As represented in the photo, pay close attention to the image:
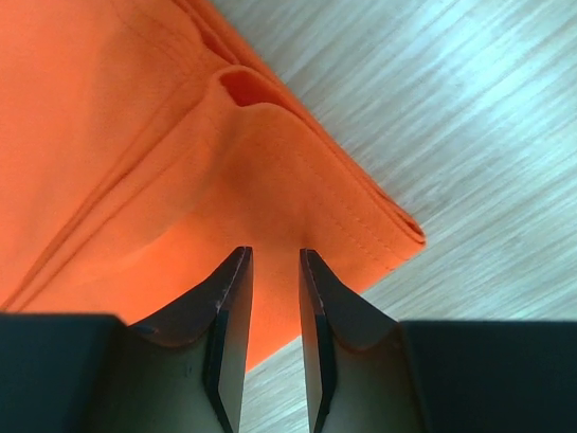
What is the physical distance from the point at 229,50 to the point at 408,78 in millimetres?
60

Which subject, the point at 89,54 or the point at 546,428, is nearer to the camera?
the point at 546,428

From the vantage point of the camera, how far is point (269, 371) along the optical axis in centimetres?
20.7

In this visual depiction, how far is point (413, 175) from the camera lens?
0.15 meters

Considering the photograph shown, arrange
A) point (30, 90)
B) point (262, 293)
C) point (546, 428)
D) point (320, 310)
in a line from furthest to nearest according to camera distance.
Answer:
point (262, 293), point (30, 90), point (320, 310), point (546, 428)

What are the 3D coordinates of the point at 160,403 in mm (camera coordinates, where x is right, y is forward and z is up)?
(-16, 52, -24)

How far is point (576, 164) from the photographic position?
0.474 feet

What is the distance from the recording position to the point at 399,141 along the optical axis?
146 millimetres

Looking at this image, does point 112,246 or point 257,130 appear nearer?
point 257,130

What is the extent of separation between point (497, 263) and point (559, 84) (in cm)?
7.0

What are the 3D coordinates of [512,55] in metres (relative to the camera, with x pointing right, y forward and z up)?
(0.071, 0.130, 0.051)

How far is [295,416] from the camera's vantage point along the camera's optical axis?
0.724 ft

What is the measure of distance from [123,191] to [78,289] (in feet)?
0.21

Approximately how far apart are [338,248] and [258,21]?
8.8 cm

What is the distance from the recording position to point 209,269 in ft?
0.59

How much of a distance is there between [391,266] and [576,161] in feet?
0.24

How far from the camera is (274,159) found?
0.15 meters

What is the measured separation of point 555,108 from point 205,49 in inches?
4.60

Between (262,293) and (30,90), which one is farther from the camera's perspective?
(262,293)

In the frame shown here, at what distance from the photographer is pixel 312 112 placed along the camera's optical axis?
0.473 feet

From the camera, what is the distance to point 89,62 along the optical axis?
0.14 m

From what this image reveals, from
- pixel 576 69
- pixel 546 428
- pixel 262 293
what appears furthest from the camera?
pixel 262 293

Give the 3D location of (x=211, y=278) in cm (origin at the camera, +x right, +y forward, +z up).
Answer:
(-2.0, 11.0, -1.7)
